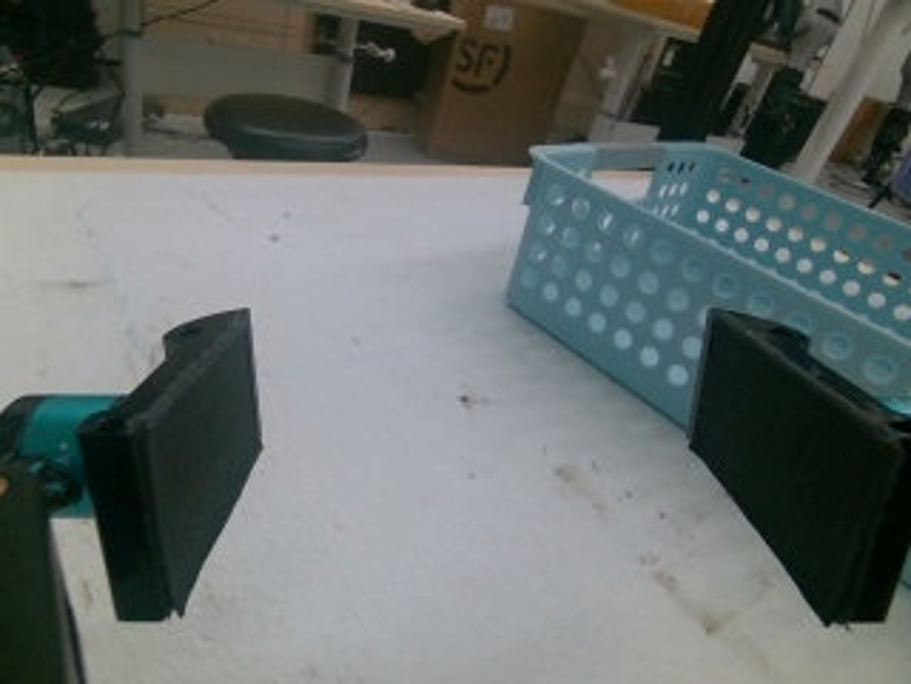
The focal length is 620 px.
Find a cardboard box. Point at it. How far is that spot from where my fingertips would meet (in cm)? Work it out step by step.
Where the fingertips would meet: pixel (474, 382), depth ≈ 11.4 cm
Cardboard box: pixel (499, 66), depth ≈ 247.5 cm
Ahead = object depth - fingertip depth = 247.5 - 11.4 = 236.1 cm
Right of the fingertips ≈ 30.3 cm
Down from the fingertips ≈ -110.9 cm
Straight-line distance = √(ahead² + right² + down²) = √(236.1² + 30.3² + (-110.9)²) = 262.6 cm
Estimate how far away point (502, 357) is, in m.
0.299
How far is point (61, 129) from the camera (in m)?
1.888
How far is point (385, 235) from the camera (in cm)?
38.6
